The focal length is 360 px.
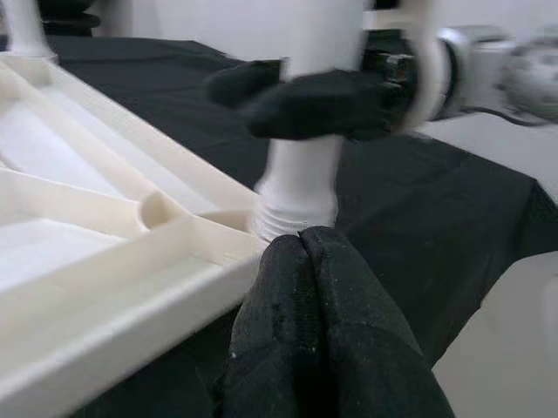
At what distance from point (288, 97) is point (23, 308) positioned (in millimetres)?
160

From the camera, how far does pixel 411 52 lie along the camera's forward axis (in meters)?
0.185

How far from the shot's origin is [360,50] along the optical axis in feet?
0.571

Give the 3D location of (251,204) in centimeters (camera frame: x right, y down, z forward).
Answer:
(-2.2, -0.5, 26.1)

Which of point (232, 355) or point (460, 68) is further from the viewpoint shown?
point (460, 68)

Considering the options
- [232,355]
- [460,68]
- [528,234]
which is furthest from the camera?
[528,234]

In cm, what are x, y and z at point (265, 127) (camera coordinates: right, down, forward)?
(-0.7, -3.6, 15.5)

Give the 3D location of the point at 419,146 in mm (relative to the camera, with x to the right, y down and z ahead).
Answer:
(213, -101, 557)

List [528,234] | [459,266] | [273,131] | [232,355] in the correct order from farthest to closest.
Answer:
1. [528,234]
2. [459,266]
3. [273,131]
4. [232,355]

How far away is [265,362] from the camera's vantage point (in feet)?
0.191

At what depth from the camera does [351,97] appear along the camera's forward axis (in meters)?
0.163

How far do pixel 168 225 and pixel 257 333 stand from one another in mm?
170

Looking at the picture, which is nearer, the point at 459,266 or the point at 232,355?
the point at 232,355

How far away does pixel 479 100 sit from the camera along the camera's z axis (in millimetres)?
236

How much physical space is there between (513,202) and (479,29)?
29.5 cm

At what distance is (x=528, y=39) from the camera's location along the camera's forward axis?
214 mm

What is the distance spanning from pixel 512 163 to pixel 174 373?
519 mm

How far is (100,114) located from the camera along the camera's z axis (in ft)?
1.221

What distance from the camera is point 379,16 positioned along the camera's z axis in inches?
7.74

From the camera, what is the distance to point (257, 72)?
0.204 metres

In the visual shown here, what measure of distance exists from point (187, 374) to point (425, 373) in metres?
0.153

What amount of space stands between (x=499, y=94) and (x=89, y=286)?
27.1 centimetres

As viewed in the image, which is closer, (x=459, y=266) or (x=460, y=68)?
(x=460, y=68)
